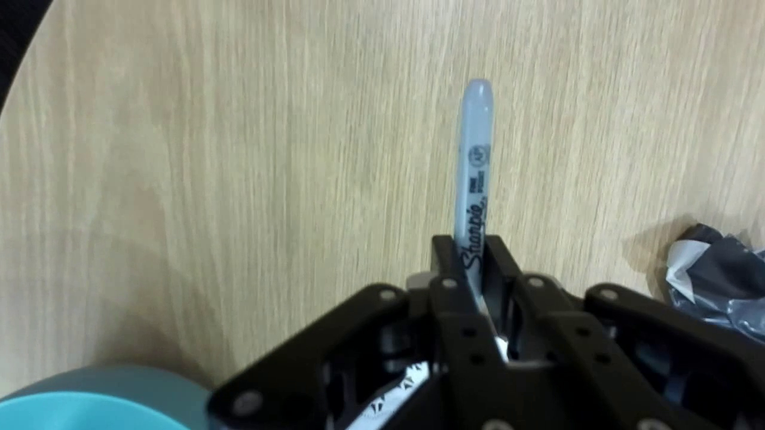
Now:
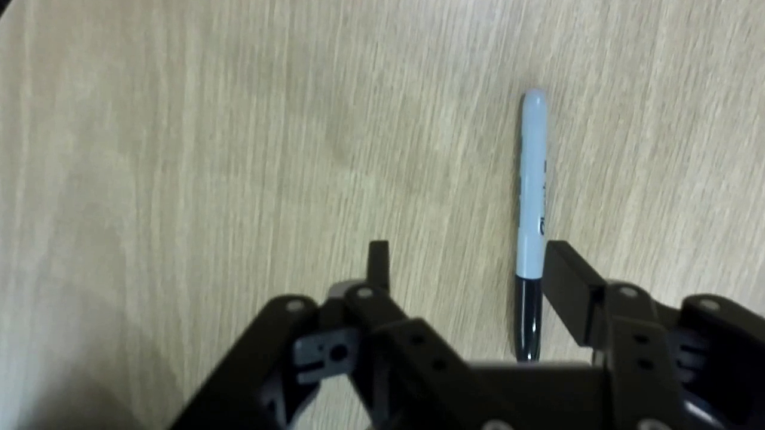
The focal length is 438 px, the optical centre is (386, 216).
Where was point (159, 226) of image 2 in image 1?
[191, 183]
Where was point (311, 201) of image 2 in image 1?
[316, 151]
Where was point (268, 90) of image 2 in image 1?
[273, 61]
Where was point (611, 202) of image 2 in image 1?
[559, 132]
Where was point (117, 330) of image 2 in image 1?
[161, 276]
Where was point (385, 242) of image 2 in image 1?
moved
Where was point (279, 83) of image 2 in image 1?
[281, 55]
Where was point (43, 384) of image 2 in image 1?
[102, 328]
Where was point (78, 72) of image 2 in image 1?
[113, 58]
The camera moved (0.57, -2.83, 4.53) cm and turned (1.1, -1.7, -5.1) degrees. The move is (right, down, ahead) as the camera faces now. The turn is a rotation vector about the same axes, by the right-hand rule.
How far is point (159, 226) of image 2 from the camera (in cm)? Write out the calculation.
Match in image 1: (191, 183)
Lens distortion: small
Without the rotation = (191, 183) rotated by (-1.1, 1.7, 5.1) degrees = (210, 175)
Parallax in x = 210 - 159 = 51 px
Pixels from centre = 210 - 386 = -176 px
Depth = (focal length * move right - pixels from centre * move ahead) / parallax = (438 * 0.57 - (-176) * 4.53) / 51 = (249.66 - (-797.28)) / 51 = 1046.94 / 51 = 20.5 cm
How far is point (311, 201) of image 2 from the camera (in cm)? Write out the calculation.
Match in image 1: (316, 151)
Lens distortion: small
Without the rotation = (316, 151) rotated by (-1.1, 1.7, 5.1) degrees = (335, 154)
Parallax in y = 154 - 201 = -47 px
Pixels from centre = 154 - 216 = -62 px
Depth = (focal length * move down - pixels from centre * move ahead) / parallax = (438 * (-2.83) - (-62) * 4.53) / (-47) = (-1239.54 - (-280.86)) / (-47) = -958.68 / (-47) = 20.4 cm
